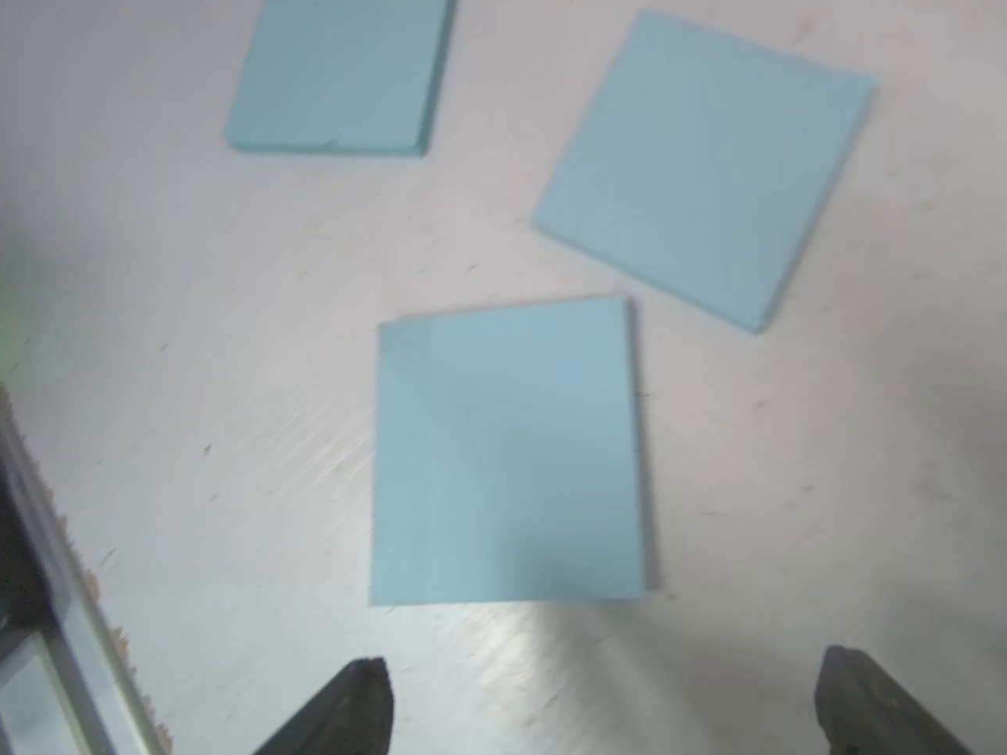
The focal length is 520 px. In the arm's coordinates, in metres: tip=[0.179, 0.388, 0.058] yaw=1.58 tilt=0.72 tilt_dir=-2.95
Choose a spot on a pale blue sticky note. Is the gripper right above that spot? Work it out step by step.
Pale blue sticky note: at (508, 488)
Spot straight below the gripper: (600, 620)
Gap right in the image ≈ -0.026 m
Gap up in the image ≈ 0.033 m
Image right, in the arm's axes = (cos(yaw), sin(yaw)) = (cos(1.58), sin(1.58)) = (-0.009, 1.000)
Image up, in the arm's axes = (-sin(yaw), cos(yaw)) = (-1.000, -0.009)
Move = gap right · image right + gap up · image up = -0.026 · (-0.009, 1.000) + 0.033 · (-1.000, -0.009) = (-0.033, -0.026) m
Goal = tip + move = (0.179, 0.388) + (-0.033, -0.026) = (0.146, 0.362) m
Distance to move = √((-0.033)² + (-0.026)²) = 0.042 m
Lined up (within 0.02 m)? 0.042 ≥ 0.02, so no
